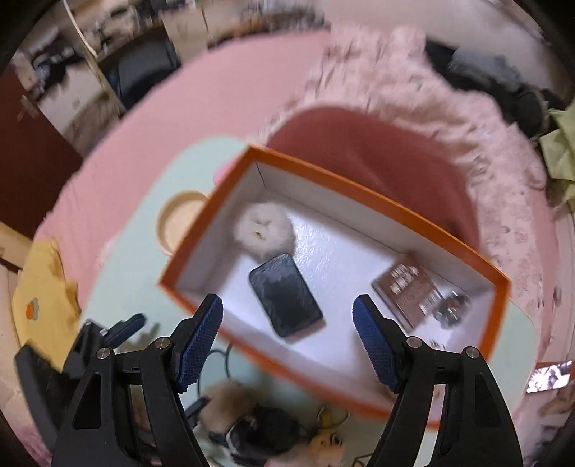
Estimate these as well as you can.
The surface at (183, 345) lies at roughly three inches from the camera.
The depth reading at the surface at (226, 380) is six inches.
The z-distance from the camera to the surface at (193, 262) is six inches.
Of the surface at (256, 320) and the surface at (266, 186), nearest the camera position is the surface at (256, 320).
